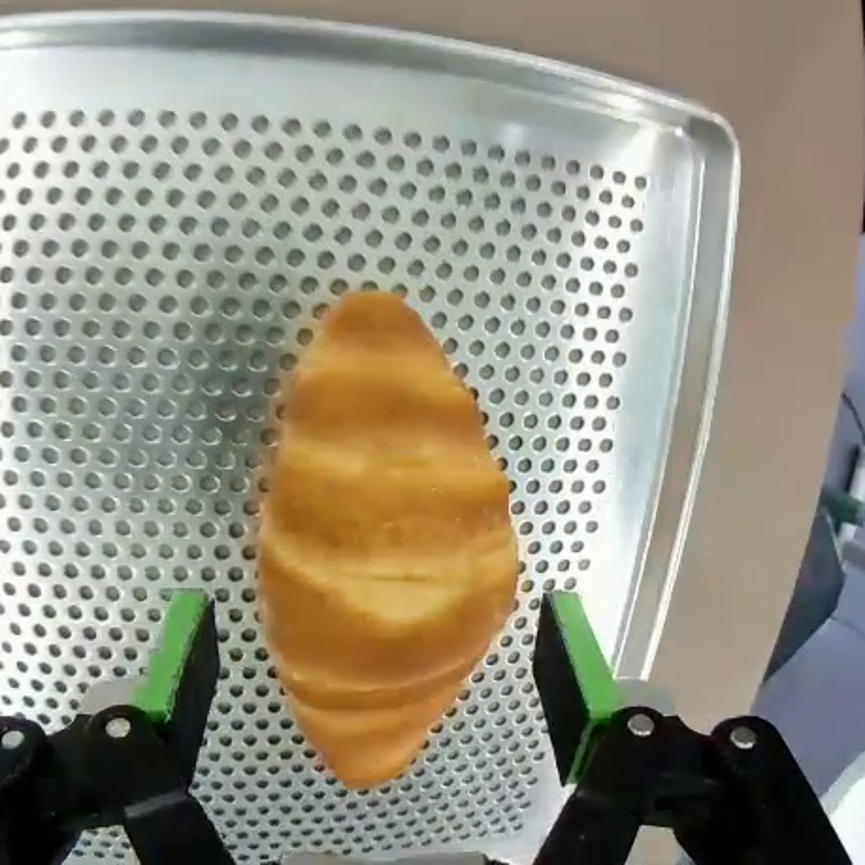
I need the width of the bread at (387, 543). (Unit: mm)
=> Probably around 61 millimetres.
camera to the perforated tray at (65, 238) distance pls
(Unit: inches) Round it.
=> About 6 inches.
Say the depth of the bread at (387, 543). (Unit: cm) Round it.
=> I'd estimate 15 centimetres.
